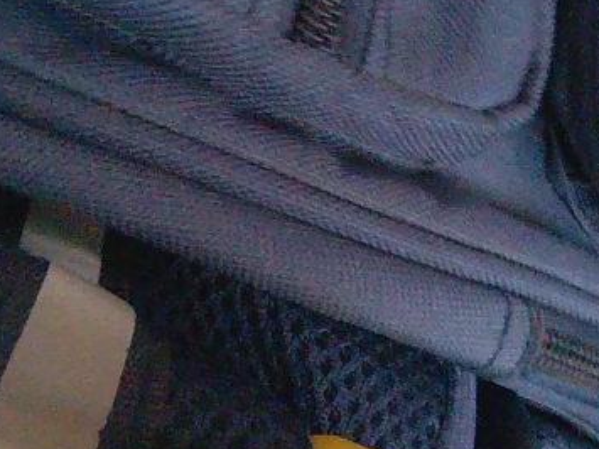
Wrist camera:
camera range to the surface at [137, 218] (mm): 75
the surface at [12, 301] z distance from camera (mm): 64
depth to the surface at [414, 390] (mm): 93
the surface at [199, 152] depth value (mm): 77
dist the surface at [12, 301] to the surface at [122, 171] (mm): 19
the surface at [122, 171] z distance from camera (mm): 75
